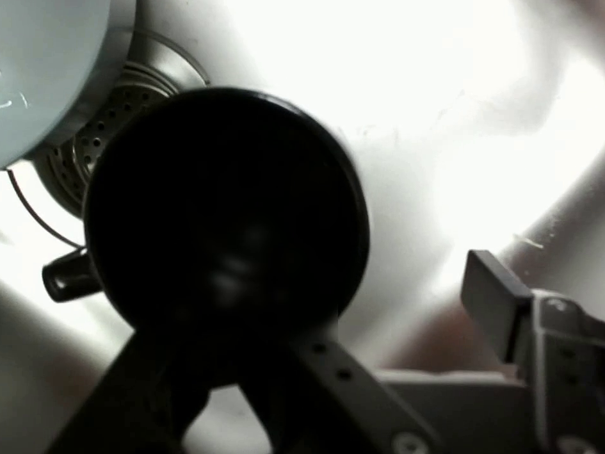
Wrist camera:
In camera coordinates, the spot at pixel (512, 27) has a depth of 9.0 in.
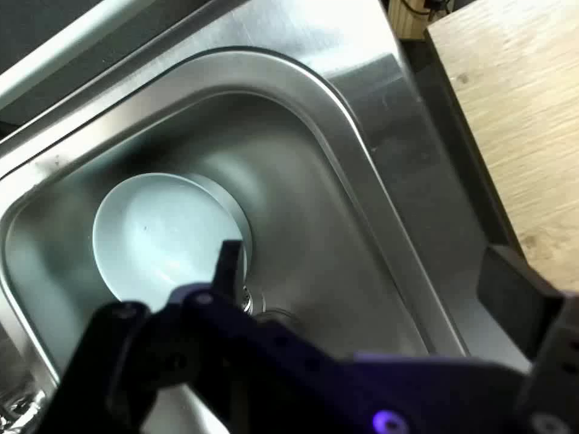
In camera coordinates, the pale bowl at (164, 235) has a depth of 21.2 in.
